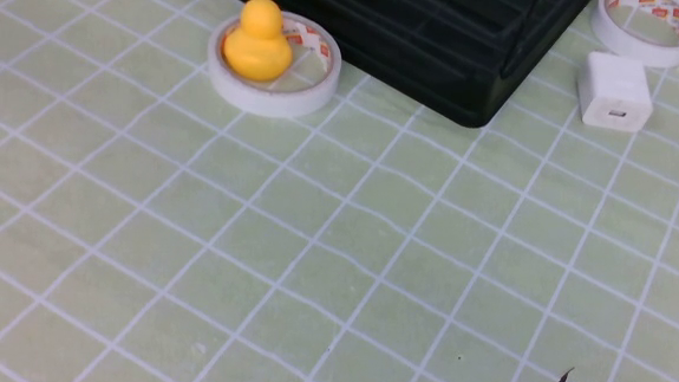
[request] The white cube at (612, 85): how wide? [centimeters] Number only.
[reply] 5.3
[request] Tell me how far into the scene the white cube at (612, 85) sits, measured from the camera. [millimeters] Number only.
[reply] 529
